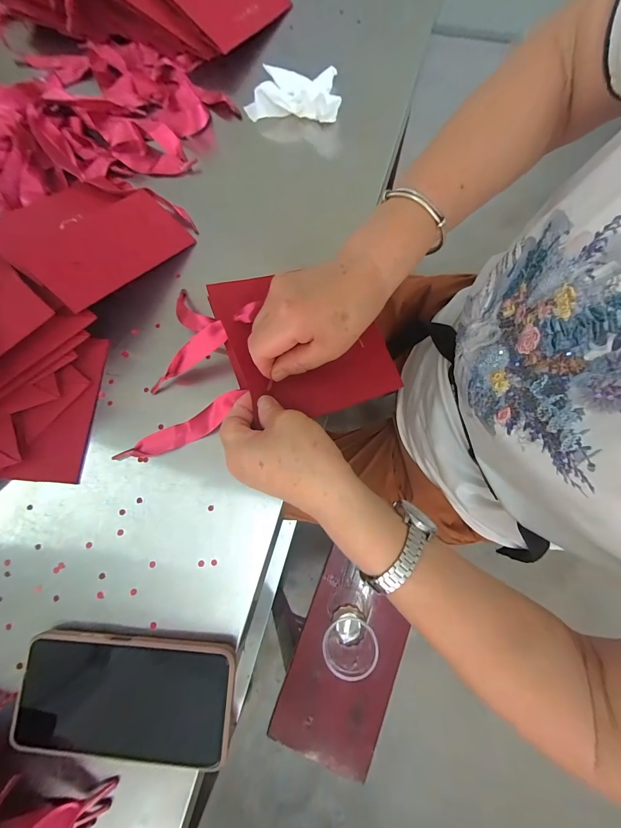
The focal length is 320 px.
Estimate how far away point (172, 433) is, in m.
0.278
